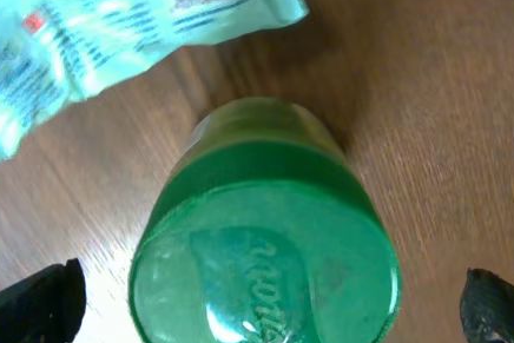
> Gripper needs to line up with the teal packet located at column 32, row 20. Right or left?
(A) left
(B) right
A
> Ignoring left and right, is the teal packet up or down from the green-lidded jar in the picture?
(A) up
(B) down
A
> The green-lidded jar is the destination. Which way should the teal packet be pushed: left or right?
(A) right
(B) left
A
